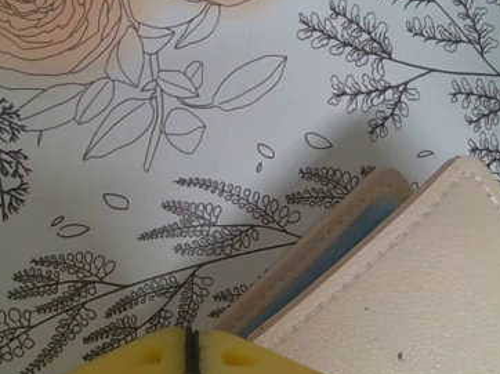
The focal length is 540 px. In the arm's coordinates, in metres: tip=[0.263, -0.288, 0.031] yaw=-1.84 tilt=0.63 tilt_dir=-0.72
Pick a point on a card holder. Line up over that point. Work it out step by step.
Card holder: at (453, 300)
Going straight down, the gripper lands at: (167, 338)
Error right in the picture ≈ 0.051 m
Error up in the picture ≈ 0.008 m
Picture right, in the arm's axes = (cos(yaw), sin(yaw)) = (cos(-1.84), sin(-1.84)) = (-0.266, -0.964)
Picture up, in the arm's axes = (-sin(yaw), cos(yaw)) = (0.964, -0.266)
Move = error right × picture right + error up × picture up = 0.051 × (-0.266, -0.964) + 0.008 × (0.964, -0.266) = (-0.006, -0.051) m
Goal = tip + move = (0.263, -0.288) + (-0.006, -0.051) = (0.257, -0.339) m
Distance to move = √((-0.006)² + (-0.051)²) = 0.051 m
Lined up already (within 0.02 m)? 0.051 ≥ 0.02, so no
